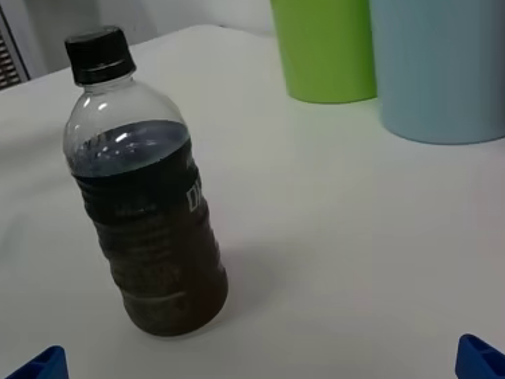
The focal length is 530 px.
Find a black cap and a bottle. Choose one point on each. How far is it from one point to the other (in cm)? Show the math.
Black cap: pixel (102, 55), depth ≈ 25.6 cm
Bottle: pixel (133, 163), depth ≈ 26.9 cm
Gap in the image plane ≈ 5.3 cm
Depth gap = 26.9 - 25.6 = 1.3 cm
Total distance = √(gap in the image plane² + depth gap²) = √(5.3² + 1.3²) = 5.5 cm
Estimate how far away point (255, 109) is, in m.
0.634
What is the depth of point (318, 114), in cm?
58.9
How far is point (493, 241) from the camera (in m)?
0.359
